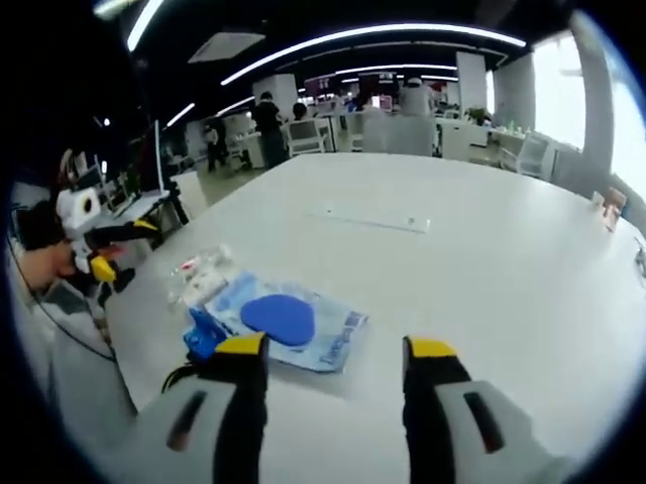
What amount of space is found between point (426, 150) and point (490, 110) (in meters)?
4.842

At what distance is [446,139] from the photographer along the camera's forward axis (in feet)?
7.410

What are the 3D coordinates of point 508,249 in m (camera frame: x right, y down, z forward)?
(0.353, 0.009, 0.316)

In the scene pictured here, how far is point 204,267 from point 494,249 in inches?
20.86

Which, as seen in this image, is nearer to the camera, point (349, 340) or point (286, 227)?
point (349, 340)

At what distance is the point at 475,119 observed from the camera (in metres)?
2.158

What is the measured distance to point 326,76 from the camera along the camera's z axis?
2669 millimetres

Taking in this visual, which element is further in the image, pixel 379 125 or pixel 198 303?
pixel 379 125

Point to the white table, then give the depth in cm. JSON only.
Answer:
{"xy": [485, 252], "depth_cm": 32.4}

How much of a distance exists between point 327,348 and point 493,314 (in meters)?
0.237

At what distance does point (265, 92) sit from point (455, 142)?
10.174 feet

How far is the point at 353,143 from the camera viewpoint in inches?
96.05

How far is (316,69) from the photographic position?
4.197 m

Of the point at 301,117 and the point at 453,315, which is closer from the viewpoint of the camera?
the point at 453,315

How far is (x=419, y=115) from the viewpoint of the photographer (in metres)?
1.992

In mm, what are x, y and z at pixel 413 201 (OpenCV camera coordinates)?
(208, -112, 507)

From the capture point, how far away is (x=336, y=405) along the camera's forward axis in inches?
7.16

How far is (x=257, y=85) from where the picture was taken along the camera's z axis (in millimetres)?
4316
